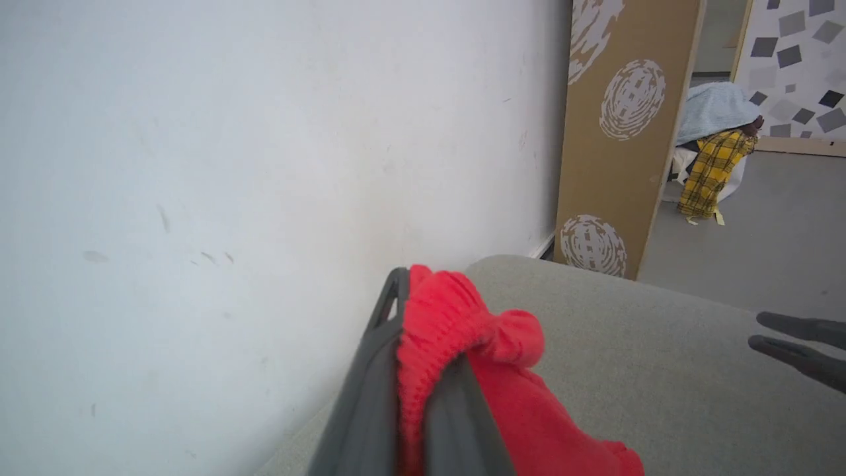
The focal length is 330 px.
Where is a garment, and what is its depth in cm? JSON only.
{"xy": [727, 146], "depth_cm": 93.6}
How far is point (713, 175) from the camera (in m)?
0.975
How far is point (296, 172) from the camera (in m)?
0.396
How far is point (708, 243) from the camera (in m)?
0.968
